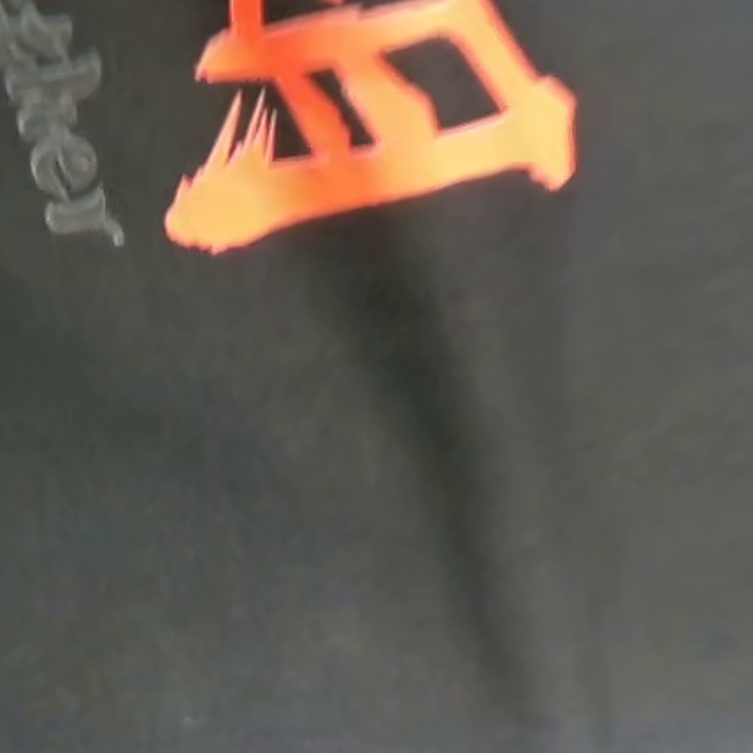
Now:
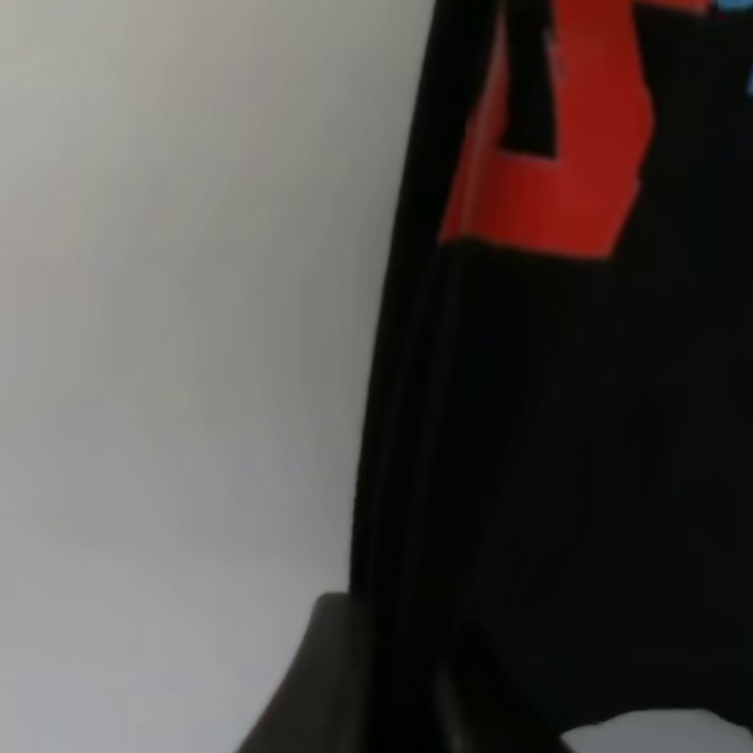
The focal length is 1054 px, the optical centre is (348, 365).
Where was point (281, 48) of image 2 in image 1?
out of view
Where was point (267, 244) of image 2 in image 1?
out of view
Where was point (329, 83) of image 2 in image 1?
out of view
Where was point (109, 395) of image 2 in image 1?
out of view
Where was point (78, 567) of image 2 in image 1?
out of view
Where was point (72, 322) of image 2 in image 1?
out of view
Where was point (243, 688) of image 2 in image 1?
out of view
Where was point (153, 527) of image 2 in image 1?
out of view
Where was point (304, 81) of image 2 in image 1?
out of view
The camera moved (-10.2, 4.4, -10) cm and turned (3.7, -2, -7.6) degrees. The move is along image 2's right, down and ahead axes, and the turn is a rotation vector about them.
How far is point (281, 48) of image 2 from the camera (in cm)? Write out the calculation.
In image 1: out of view, so can't triangulate
Estimated depth ~ 25.1 cm
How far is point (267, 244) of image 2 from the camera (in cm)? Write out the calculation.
In image 1: out of view, so can't triangulate
Estimated depth ~ 26.1 cm
